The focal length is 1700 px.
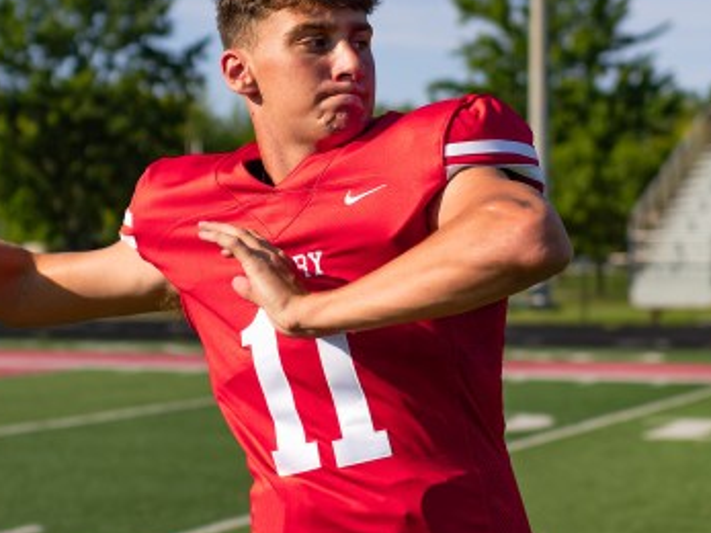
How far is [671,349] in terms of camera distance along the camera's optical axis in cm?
2224

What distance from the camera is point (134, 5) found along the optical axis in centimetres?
4929

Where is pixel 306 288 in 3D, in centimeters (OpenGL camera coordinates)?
(-8, -4, -277)

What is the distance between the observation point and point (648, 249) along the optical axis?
3376 centimetres

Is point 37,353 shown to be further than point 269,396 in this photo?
Yes

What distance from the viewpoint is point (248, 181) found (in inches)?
116

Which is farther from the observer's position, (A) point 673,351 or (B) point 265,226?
(A) point 673,351

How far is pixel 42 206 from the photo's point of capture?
47.1 metres

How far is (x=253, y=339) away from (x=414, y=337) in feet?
0.98

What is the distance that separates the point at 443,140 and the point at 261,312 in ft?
1.44

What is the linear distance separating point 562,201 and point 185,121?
14.3 meters

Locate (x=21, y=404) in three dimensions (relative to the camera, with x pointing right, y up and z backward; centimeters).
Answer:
(-292, -121, -1477)

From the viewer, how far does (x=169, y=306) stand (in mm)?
3426

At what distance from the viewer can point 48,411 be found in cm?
1426

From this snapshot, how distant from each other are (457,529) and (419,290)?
482 millimetres

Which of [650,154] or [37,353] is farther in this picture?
[650,154]

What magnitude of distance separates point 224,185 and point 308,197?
0.24m

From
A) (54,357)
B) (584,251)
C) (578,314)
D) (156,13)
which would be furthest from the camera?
(156,13)

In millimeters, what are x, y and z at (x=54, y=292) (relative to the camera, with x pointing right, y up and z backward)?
(-592, -51, -3314)

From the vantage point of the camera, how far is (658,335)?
24542mm

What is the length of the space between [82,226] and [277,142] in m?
45.0

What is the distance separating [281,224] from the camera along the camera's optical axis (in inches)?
112

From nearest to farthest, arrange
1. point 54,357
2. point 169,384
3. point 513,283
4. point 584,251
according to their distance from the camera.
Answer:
point 513,283
point 169,384
point 54,357
point 584,251
